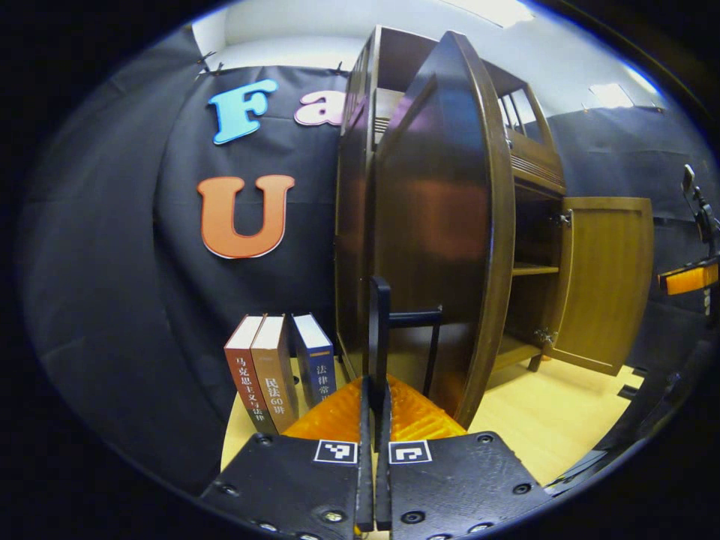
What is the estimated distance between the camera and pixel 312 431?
7.5cm

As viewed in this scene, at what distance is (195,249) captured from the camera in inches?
24.64

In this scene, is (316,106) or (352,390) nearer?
(352,390)

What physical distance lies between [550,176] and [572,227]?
15.8cm

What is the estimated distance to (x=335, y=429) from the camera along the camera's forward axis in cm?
7.7

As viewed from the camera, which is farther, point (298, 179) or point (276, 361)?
point (298, 179)

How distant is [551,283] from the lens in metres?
0.499

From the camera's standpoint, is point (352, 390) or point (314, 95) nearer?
point (352, 390)

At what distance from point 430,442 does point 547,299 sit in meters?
0.670

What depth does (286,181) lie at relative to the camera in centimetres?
68.6

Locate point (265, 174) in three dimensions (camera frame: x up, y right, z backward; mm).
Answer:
(343, -306, -666)

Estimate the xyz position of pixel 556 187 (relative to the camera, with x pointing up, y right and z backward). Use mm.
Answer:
(243, 491, -421)

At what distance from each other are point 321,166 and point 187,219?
47.4cm

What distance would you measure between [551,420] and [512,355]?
0.249 metres

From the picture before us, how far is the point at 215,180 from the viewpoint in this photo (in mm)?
617

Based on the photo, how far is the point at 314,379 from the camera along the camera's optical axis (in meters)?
0.316

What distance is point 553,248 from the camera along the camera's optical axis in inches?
19.31
